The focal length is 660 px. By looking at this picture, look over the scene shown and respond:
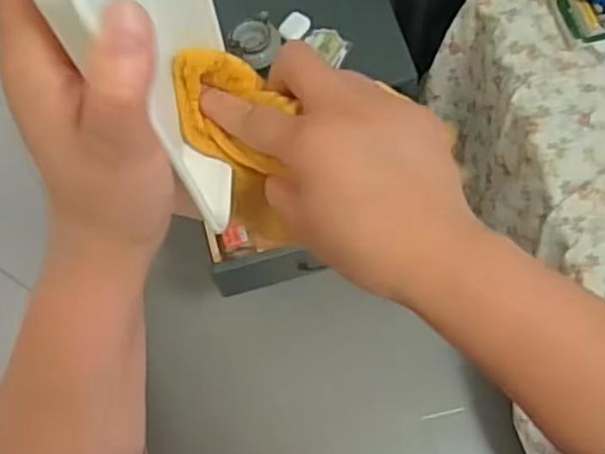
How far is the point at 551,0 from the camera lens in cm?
114.7

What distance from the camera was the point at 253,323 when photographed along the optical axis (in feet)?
4.569

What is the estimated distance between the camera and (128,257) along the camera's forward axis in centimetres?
27.7

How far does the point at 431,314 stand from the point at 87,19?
0.188 meters

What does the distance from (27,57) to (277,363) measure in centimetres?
119.6

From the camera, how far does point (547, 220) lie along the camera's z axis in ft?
3.376

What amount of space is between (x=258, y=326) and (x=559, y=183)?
0.673 meters

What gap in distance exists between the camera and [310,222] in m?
0.320

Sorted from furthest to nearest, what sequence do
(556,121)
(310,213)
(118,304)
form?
(556,121) → (310,213) → (118,304)

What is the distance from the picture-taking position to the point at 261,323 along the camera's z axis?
1390 mm

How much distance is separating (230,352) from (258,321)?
93 mm

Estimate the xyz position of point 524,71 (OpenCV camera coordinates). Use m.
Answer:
(0.364, -0.253, 1.101)

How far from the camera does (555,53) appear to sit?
42.89 inches

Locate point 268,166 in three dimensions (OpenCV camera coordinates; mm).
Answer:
(-17, -30, 344)

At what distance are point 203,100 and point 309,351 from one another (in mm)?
1074

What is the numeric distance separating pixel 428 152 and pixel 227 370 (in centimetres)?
116.8

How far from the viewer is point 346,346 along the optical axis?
1353mm

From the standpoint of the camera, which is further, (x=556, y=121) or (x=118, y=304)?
(x=556, y=121)

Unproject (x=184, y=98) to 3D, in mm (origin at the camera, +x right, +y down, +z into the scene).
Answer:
(-61, -66, 348)

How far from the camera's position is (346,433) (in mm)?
1346

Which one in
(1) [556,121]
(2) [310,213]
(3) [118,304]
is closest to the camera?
(3) [118,304]
